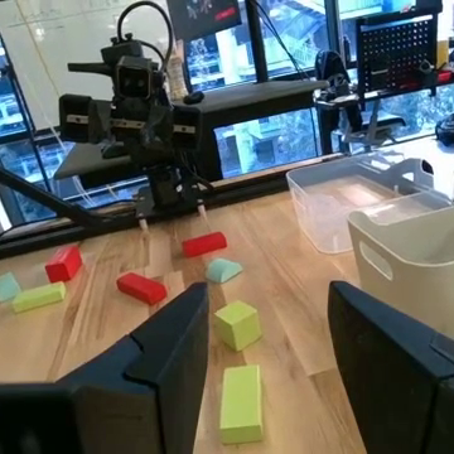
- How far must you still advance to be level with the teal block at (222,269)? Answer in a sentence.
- The along-axis distance from the fingertips to the teal block at (222,269) works out to 362 millimetres.
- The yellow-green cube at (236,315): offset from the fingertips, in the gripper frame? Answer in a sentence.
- The gripper should go 9 millimetres left, 153 millimetres down and 230 millimetres forward.
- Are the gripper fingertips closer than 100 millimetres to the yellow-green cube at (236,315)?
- No
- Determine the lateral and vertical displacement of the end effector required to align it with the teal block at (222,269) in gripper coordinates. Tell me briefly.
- Go 26 millimetres left and 170 millimetres down.
